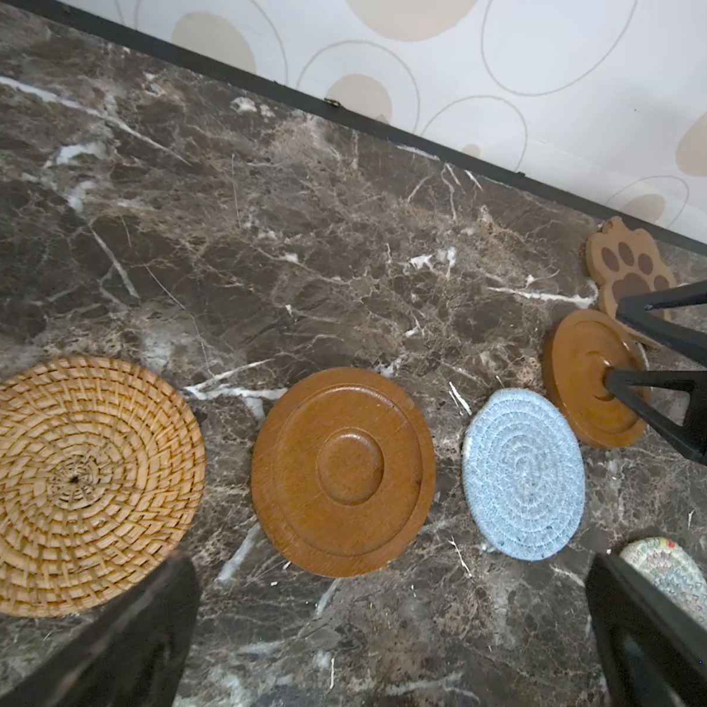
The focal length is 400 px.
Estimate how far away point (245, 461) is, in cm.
21.8
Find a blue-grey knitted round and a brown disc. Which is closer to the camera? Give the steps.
Blue-grey knitted round: pixel (523, 475), depth ≈ 27.8 cm
Brown disc: pixel (344, 472), depth ≈ 23.1 cm
Depths: 23.1 < 27.8
Closer to the camera: brown disc
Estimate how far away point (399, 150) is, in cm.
32.0
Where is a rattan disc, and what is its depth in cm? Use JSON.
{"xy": [59, 486], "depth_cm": 18.1}
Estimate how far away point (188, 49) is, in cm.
29.1
